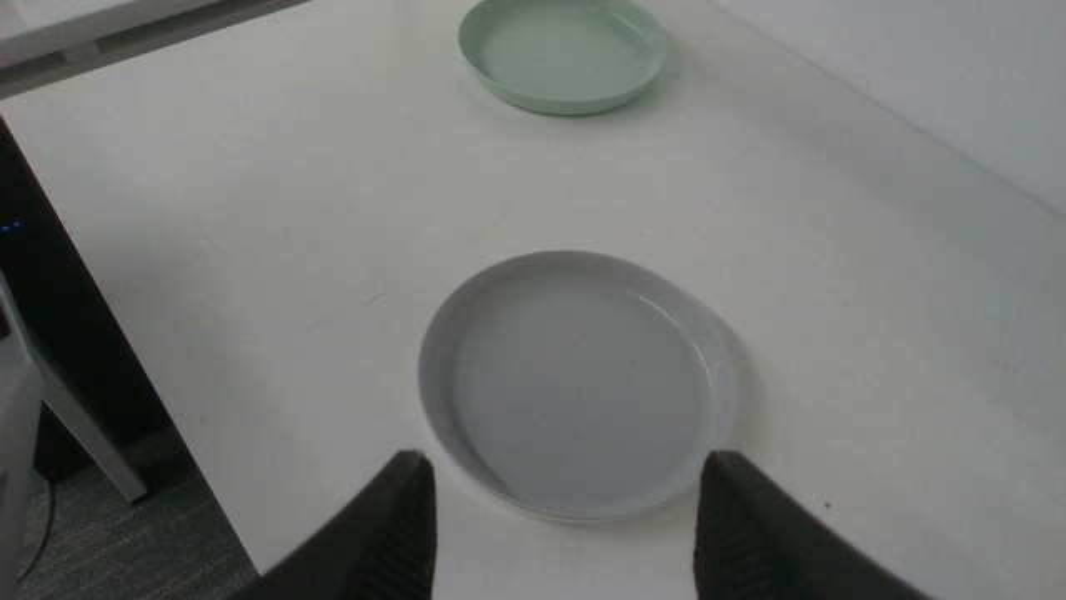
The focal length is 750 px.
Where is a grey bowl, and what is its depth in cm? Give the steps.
Pixel: (580, 382)
Opposite edges: (420, 387), (737, 387)
Span in the image = 737 - 420 = 317 px
Physical span ≈ 18.7 cm
Distance = focal length · physical span / span in the image = 750 · 18.7 / 317 = 44.2 cm
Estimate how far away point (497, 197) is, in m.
0.560
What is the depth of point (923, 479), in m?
0.430
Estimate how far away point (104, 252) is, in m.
0.524
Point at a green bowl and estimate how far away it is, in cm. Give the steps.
Pixel: (563, 52)
Opposite edges: (463, 58), (668, 58)
Span in the image = 668 - 463 = 205 px
Physical span ≈ 17.4 cm
Distance = focal length · physical span / span in the image = 750 · 17.4 / 205 = 63.7 cm
